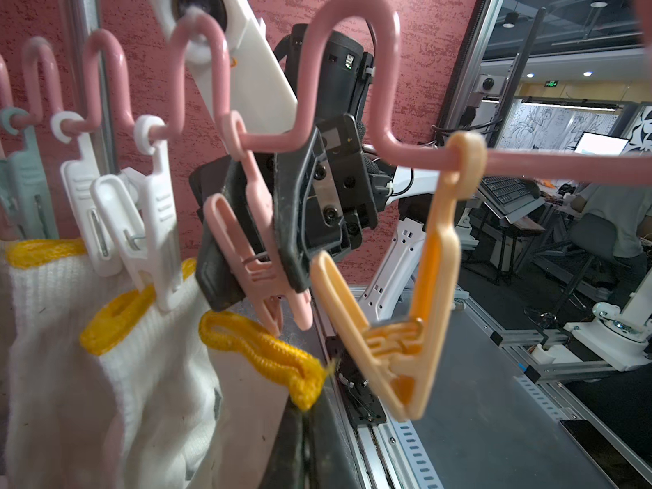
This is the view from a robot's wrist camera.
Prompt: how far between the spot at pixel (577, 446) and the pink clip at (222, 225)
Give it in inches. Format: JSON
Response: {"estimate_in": 32.2}

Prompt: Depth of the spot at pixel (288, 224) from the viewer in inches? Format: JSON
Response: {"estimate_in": 3.4}

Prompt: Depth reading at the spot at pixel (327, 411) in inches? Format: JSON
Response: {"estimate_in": 3.2}

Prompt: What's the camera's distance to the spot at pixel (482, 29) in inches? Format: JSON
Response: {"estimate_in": 25.3}

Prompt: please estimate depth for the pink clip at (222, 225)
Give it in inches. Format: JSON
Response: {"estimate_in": 3.5}

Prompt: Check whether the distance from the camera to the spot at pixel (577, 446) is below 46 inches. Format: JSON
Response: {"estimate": true}

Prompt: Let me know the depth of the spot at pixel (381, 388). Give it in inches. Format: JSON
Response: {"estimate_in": 3.1}

